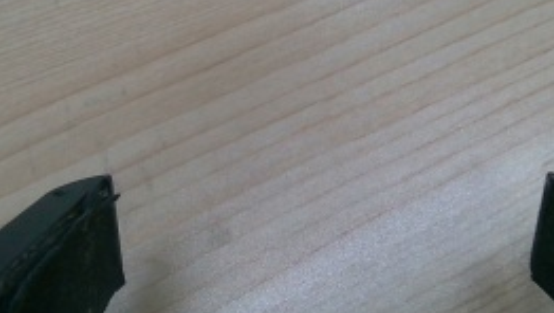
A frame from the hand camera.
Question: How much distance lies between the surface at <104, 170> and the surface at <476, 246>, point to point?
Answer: 9.8 cm.

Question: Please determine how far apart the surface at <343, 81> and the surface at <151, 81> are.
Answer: 5.7 cm.

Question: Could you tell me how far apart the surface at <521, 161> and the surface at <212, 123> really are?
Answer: 8.3 cm.

